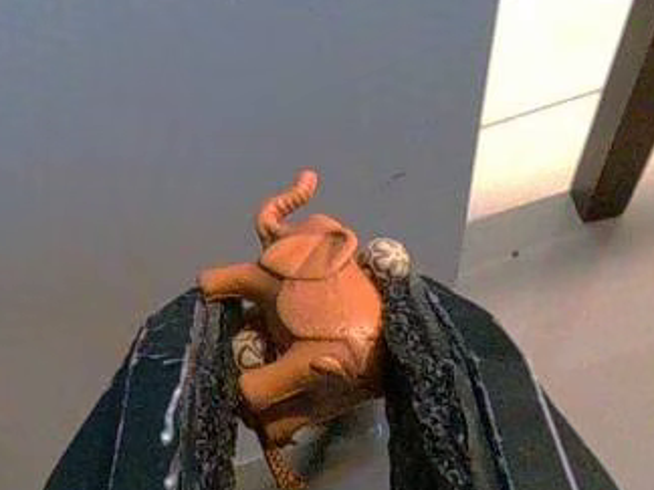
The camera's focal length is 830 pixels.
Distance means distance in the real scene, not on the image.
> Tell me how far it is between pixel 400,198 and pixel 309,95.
around 9.8 centimeters
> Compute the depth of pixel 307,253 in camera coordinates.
around 10.7 centimeters
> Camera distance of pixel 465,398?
around 8.5 centimeters
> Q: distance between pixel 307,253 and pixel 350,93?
around 22.6 centimeters
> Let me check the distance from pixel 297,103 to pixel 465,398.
around 24.6 centimeters
